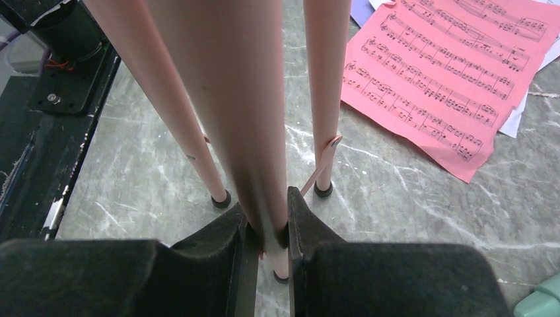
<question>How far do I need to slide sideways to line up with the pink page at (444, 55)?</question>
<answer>21.0 centimetres to the right</answer>
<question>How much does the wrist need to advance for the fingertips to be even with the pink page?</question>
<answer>25.6 centimetres</answer>
